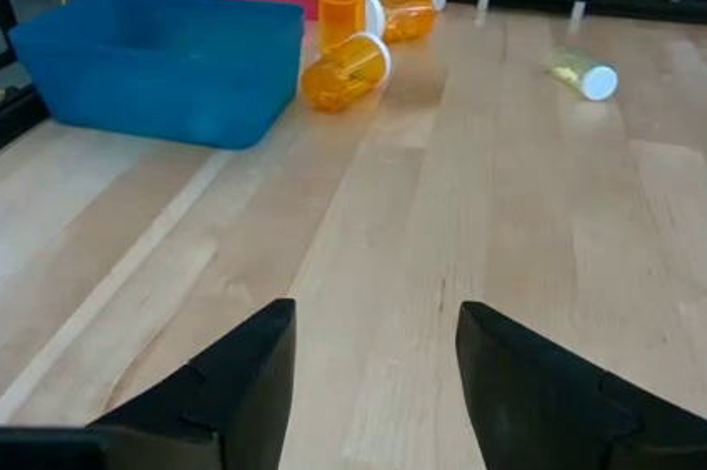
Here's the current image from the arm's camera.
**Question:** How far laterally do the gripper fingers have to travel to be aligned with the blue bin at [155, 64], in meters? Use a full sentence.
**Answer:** Relative to the jaws, the side-to-side position of the blue bin at [155, 64] is 0.123 m left.

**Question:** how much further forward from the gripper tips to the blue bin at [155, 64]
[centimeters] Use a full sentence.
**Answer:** Looking down the gripper's axis, the fingertips are behind the blue bin at [155, 64] by 26.5 cm.

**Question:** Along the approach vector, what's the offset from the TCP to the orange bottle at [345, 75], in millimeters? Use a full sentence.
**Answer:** In the gripper's forward direction, the gap from the tips to the orange bottle at [345, 75] measures 337 mm.

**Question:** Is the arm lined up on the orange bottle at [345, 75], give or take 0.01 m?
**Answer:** No

